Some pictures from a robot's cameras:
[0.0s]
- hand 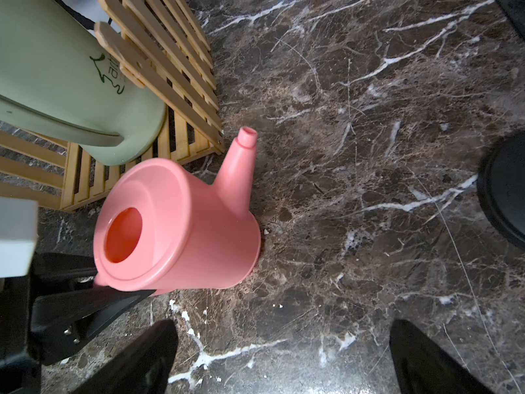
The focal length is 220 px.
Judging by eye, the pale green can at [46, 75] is 23.5 centimetres from the camera.
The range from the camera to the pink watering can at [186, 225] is 15.0 centimetres.
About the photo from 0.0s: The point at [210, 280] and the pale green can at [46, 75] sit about 24.5 centimetres from each other.
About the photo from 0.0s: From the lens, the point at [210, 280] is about 19.7 centimetres away.
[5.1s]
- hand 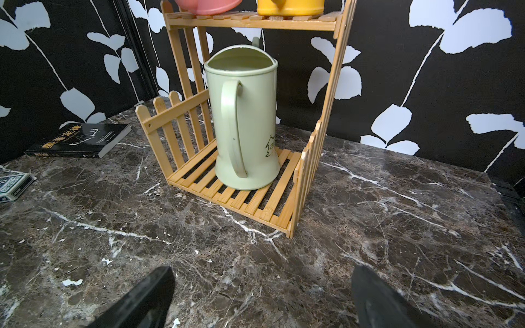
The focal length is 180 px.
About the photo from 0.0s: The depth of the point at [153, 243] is 15.3 centimetres.
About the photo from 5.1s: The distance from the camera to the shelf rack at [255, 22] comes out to 24.8 centimetres.
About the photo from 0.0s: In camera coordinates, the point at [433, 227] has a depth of 20.3 centimetres.
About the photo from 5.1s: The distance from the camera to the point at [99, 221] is 34.9 centimetres.
